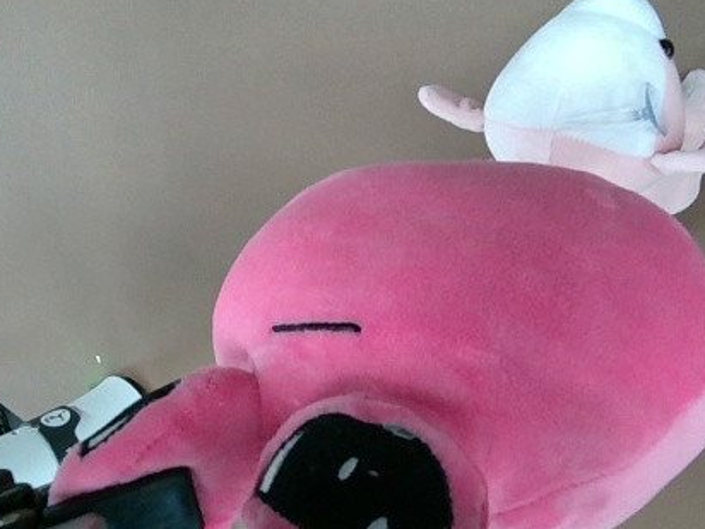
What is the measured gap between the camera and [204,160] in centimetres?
76.6

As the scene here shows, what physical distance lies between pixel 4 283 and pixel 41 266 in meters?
0.163

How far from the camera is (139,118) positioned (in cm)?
82.2

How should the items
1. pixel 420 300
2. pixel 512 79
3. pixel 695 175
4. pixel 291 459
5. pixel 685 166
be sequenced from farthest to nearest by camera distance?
pixel 695 175, pixel 512 79, pixel 685 166, pixel 420 300, pixel 291 459

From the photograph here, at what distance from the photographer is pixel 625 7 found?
329 millimetres

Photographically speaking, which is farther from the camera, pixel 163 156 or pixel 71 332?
pixel 71 332

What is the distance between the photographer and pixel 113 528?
166mm

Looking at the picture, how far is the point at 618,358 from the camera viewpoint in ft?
0.538

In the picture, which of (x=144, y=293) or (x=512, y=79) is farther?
(x=144, y=293)

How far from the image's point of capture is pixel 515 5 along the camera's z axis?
50.0 centimetres

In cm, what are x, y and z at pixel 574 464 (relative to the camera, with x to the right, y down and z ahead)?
(5.6, 5.0, 16.0)

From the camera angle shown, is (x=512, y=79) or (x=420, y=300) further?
(x=512, y=79)

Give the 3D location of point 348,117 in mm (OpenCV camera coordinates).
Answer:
(-3, -134, 622)

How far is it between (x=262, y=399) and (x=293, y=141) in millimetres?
513

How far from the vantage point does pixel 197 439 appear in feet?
0.572

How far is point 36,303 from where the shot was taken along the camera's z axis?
3.708 ft

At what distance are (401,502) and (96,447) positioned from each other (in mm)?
83

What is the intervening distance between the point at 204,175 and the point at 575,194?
631 millimetres

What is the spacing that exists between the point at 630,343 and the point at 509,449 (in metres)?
0.043

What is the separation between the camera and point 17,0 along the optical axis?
3.020 ft

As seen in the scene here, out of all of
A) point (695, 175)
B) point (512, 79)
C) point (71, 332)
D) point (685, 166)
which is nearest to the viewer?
point (685, 166)

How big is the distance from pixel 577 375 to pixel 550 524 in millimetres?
41

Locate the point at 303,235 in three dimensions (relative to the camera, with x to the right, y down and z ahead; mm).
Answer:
(-14, -8, 197)
